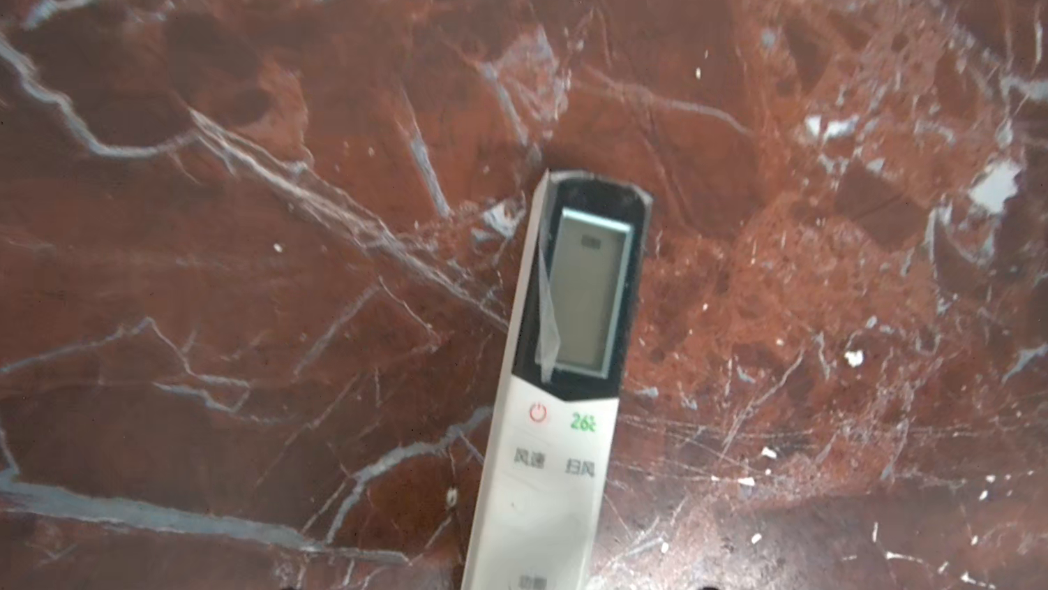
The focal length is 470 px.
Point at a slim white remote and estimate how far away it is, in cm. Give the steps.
Location: (557, 440)
Edges: (484, 465), (604, 487)
Size in the image = sqrt((604 - 484)^2 + (487 - 465)^2) = 122 px
True size ≈ 3.1 cm
Distance = focal length * true size / size in the image = 470 * 3.1 / 122 = 11.9 cm
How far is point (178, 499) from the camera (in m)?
0.131
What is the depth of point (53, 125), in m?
0.128
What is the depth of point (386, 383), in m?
0.138
